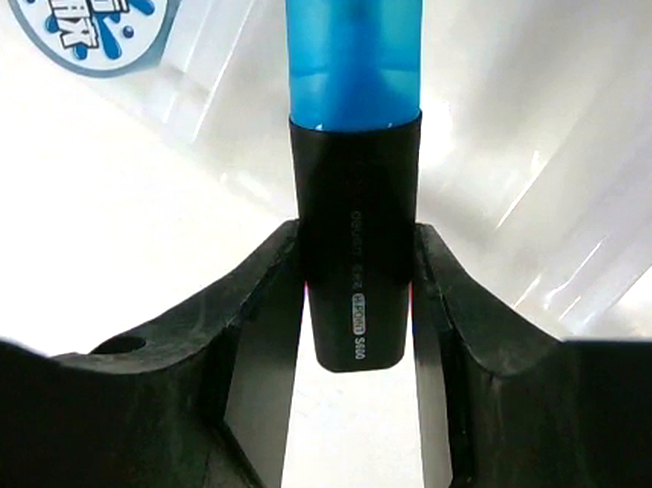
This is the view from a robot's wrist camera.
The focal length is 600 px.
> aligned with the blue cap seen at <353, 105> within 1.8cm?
No
